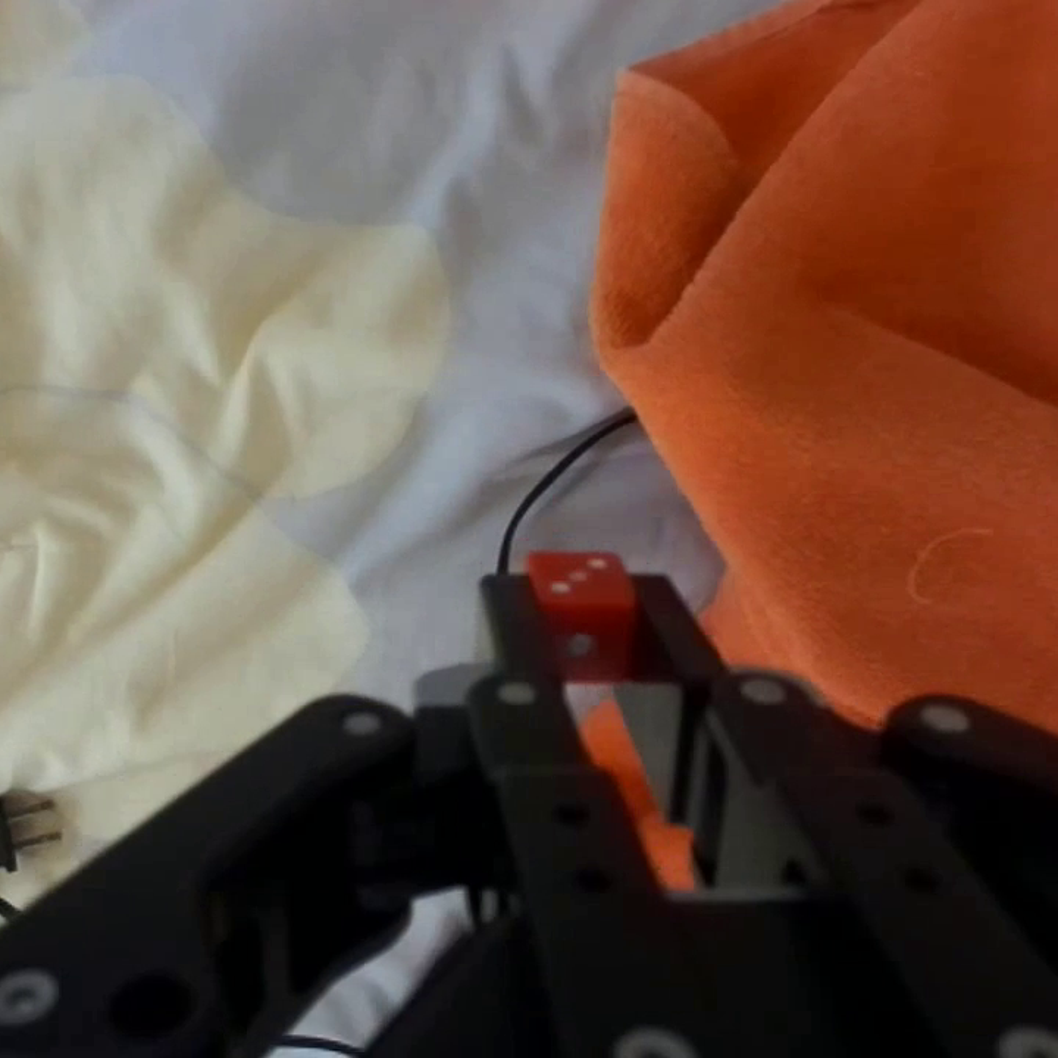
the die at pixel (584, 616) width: 1.4 cm
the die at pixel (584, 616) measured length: 2.1 cm
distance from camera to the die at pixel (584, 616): 15.3 cm
